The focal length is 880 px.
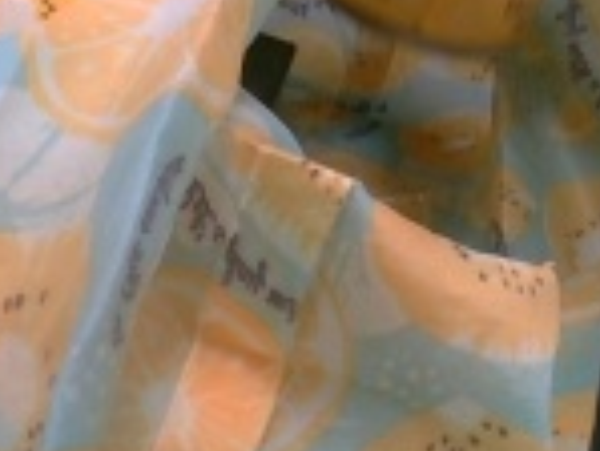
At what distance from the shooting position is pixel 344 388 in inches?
6.32

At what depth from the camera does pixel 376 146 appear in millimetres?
303

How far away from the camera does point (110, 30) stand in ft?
0.483

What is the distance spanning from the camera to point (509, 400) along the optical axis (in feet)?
0.492

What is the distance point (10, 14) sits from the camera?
0.177 meters

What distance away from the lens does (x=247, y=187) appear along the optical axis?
161 millimetres

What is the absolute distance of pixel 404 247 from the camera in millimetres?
158

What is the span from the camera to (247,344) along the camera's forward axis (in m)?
0.160

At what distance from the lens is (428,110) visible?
299 mm
